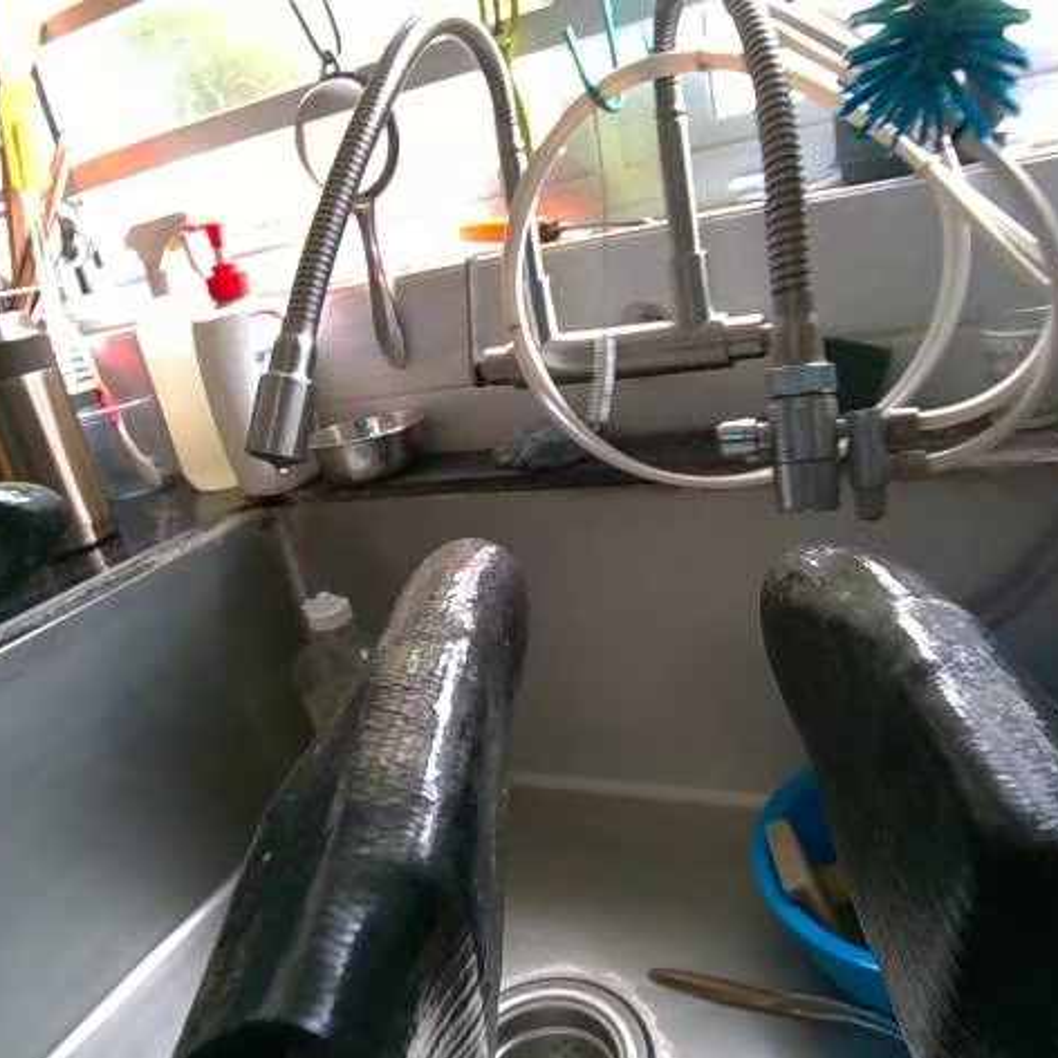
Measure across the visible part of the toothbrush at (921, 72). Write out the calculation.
Physical span ≈ 5.3 cm
Edge pixels: (850, 72), (1023, 72)
Span in pixels = 1023 - 850 = 173 px
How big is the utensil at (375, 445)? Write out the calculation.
Physical span ≈ 7.2 cm
Edge pixels: (319, 463), (415, 434)
Span in pixels = √((415 - 319)² + (463 - 434)²) = 100 px
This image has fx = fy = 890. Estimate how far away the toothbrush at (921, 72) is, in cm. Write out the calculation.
Distance = focal length × physical span / span in pixels = 890 × 5.3 / 173 = 27.3 cm
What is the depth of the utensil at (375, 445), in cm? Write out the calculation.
Distance = focal length × physical span / span in pixels = 890 × 7.2 / 100 = 64.1 cm
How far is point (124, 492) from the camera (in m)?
0.717
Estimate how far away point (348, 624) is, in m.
0.601
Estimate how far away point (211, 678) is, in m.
0.583
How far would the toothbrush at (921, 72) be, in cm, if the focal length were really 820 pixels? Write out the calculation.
Distance = focal length × physical span / span in pixels = 820 × 5.3 / 173 = 25.1 cm
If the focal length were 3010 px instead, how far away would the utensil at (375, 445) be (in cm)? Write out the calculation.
Distance = focal length × physical span / span in pixels = 3010 × 7.2 / 100 = 216.7 cm
